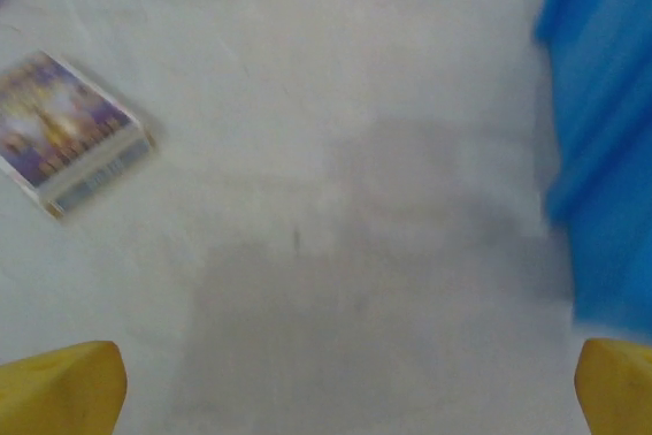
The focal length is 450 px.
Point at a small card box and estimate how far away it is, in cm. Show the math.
Position in the image: (64, 129)
Endpoints: (10, 177), (98, 85)
Span in the image = sqrt((98 - 10)^2 + (177 - 85)^2) = 127 px
True span ≈ 6.2 cm
Depth = focal length * true span / span in the image = 450 * 6.2 / 127 = 22.0 cm
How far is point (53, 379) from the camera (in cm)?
7.3
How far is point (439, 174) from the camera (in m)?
0.235
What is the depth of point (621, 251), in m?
0.155
